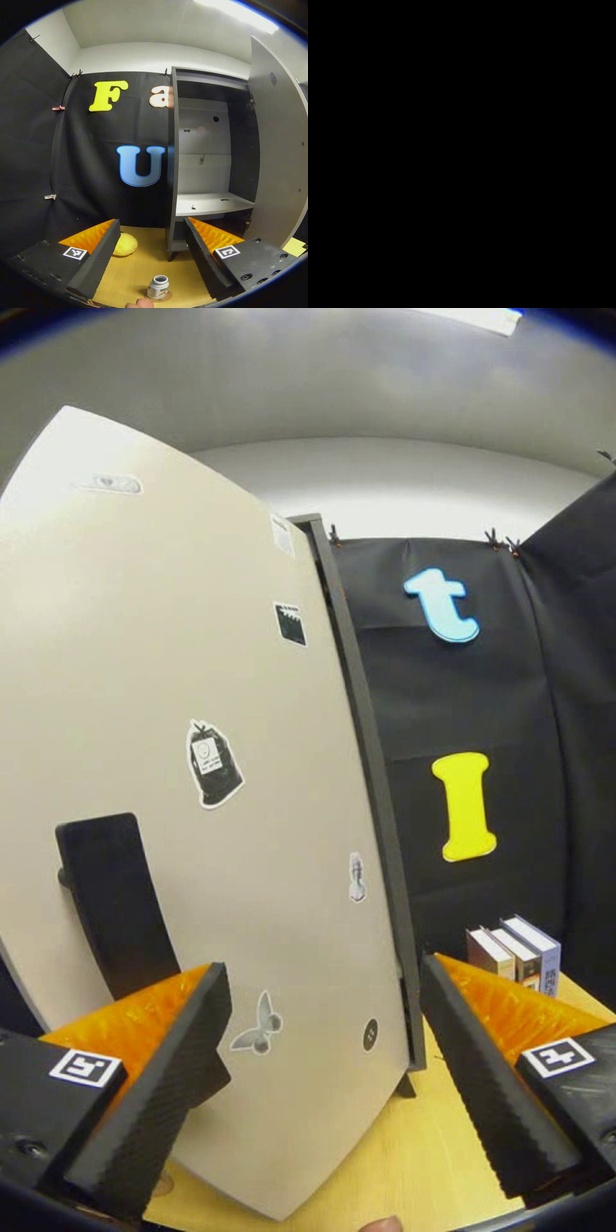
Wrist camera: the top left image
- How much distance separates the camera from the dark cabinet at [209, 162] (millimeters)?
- It's about 715 millimeters away.
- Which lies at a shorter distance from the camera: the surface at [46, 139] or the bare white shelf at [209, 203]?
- The nearer one is the bare white shelf at [209, 203].
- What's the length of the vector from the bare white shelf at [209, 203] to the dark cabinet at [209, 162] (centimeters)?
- Somewhere around 27.9 centimeters.
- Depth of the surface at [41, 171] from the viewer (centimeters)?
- Its depth is about 66.0 centimeters.
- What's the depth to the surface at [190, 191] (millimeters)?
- That's 713 millimeters.
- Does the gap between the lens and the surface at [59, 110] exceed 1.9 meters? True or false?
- false
